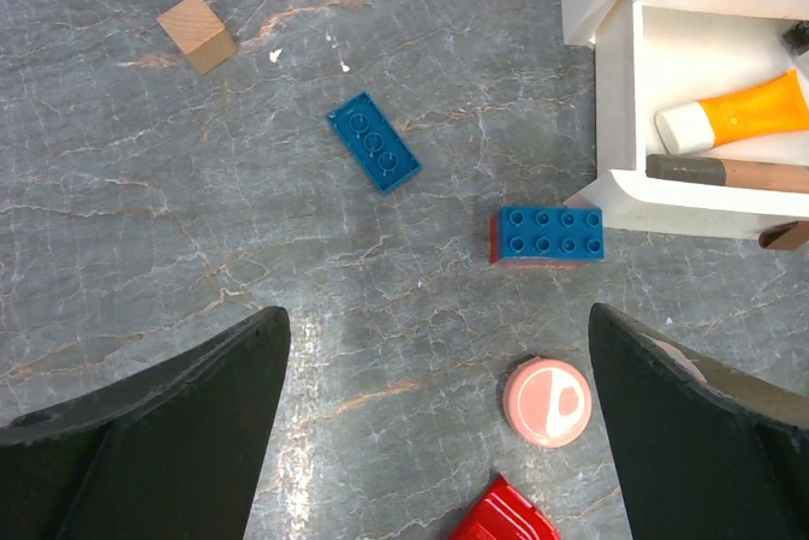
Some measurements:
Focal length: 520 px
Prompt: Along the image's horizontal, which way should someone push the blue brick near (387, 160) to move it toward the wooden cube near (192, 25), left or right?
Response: Left.

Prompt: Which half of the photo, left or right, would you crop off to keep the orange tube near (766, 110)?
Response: Left.

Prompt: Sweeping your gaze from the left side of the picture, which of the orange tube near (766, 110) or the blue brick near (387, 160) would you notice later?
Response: The orange tube.

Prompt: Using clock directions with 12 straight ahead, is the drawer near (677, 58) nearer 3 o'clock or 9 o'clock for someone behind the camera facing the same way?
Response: 3 o'clock.

